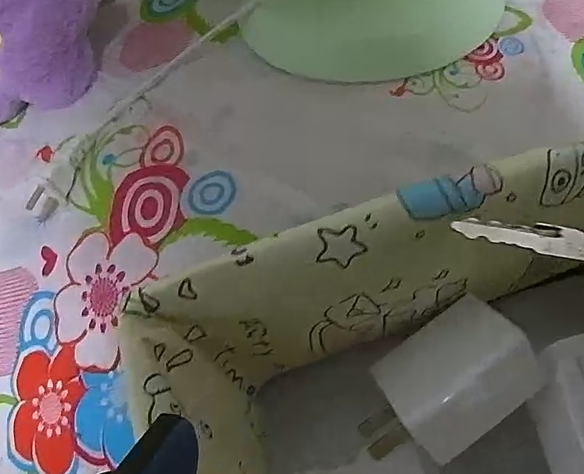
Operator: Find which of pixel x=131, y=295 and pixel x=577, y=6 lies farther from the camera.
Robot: Pixel x=577, y=6.
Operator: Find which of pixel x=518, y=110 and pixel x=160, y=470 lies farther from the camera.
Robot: Pixel x=518, y=110.
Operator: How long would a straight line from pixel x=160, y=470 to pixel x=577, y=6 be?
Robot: 34.6 centimetres.
